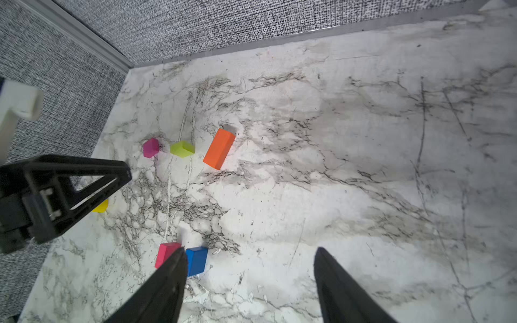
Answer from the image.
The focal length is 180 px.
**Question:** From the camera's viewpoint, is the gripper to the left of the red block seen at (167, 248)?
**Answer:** Nope.

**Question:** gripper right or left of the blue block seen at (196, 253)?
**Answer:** Right.

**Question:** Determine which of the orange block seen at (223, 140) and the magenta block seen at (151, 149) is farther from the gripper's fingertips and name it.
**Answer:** The magenta block.

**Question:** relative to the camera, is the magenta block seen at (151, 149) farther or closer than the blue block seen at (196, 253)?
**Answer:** Farther.

